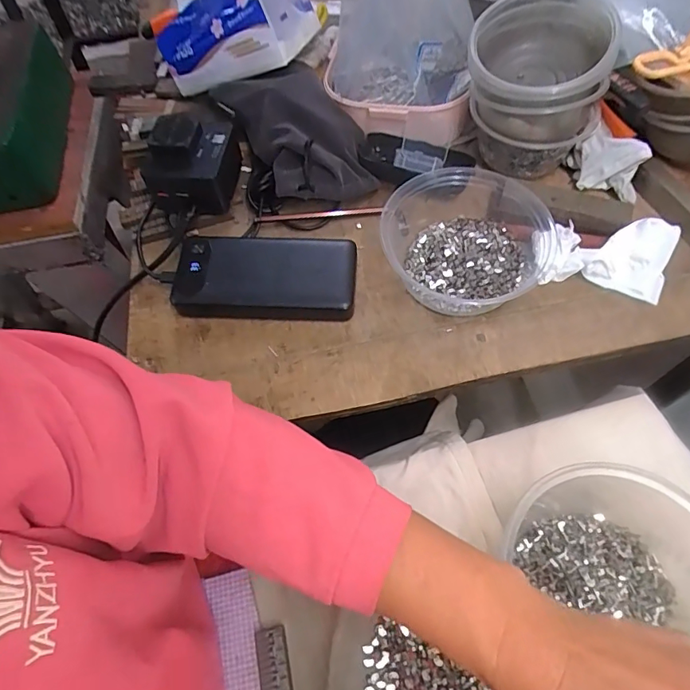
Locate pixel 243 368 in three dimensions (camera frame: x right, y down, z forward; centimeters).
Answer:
(-8.4, 1.9, 39.4)

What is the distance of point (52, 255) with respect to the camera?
0.568 meters

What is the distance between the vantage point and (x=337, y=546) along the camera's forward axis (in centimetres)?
22.0

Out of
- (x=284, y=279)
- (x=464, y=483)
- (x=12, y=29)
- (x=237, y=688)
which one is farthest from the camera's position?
(x=12, y=29)

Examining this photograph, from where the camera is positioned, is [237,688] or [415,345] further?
[415,345]

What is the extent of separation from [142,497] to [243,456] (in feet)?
0.167

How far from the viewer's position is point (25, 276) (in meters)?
0.593

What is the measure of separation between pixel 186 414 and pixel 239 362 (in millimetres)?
170

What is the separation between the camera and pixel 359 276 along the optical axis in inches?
17.34

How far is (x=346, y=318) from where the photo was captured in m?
0.409

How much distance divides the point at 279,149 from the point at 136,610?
387 mm

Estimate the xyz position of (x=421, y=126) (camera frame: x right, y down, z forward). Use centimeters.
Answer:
(7.5, -21.5, 46.9)

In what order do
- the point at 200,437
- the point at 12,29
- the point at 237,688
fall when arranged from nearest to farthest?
the point at 200,437 → the point at 237,688 → the point at 12,29

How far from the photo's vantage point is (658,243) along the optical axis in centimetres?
39.7

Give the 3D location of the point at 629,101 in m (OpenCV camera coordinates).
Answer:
(0.244, -0.208, 0.409)

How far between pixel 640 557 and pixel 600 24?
431mm

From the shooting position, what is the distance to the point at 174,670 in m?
0.260

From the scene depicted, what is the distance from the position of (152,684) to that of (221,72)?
1.676 feet

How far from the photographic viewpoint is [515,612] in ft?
0.670

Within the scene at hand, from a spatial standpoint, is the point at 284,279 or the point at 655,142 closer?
the point at 284,279

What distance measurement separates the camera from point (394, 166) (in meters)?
0.465

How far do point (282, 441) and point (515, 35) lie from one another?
0.422 metres

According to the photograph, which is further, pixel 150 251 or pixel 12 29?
pixel 12 29
